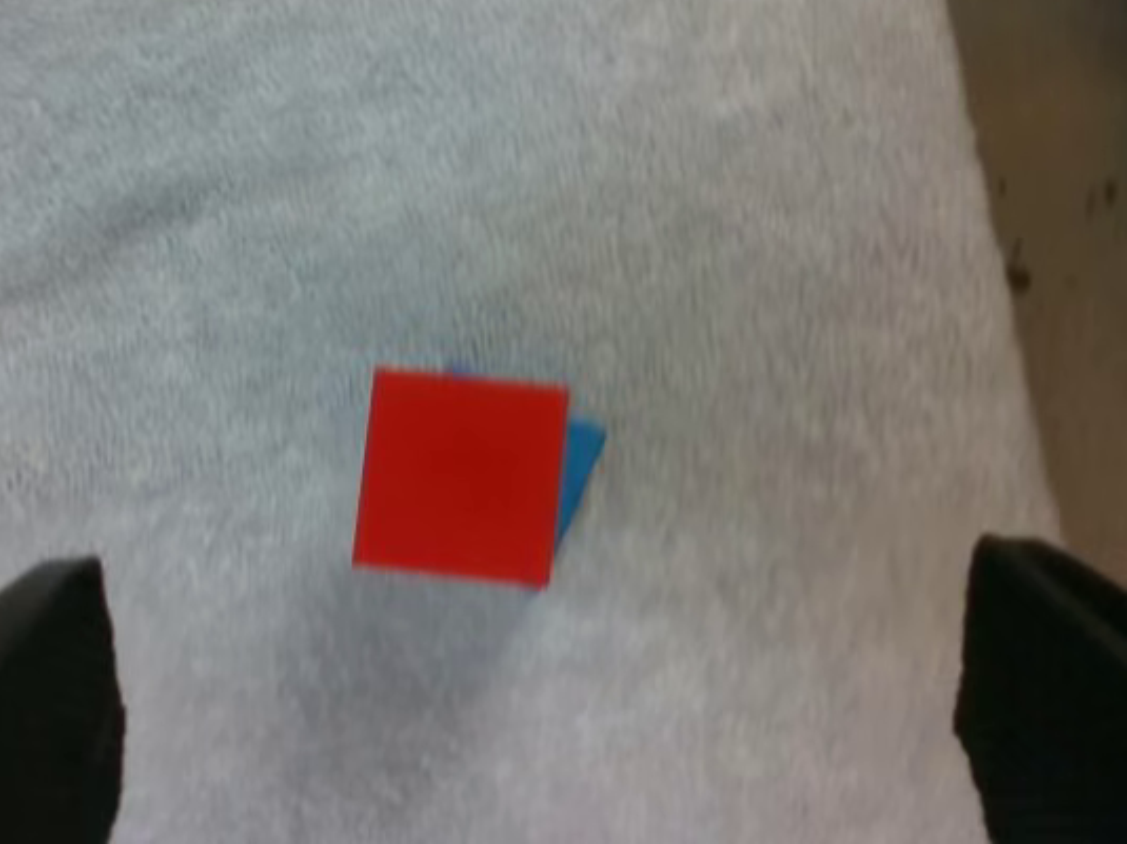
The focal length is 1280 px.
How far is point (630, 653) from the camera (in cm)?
32.1
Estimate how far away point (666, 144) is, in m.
0.338
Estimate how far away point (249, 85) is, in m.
0.340
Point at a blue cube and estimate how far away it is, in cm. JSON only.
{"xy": [580, 461], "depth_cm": 31.5}
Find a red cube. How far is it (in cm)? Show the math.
Pixel: (464, 476)
Edge pixels: (450, 576), (473, 377)
Apparent size = sqrt((473 - 450)**2 + (576 - 377)**2) = 200 px
Actual size ~ 3.9 cm
Distance = focal length * actual size / apparent size = 1280 * 3.9 / 200 = 25.0 cm
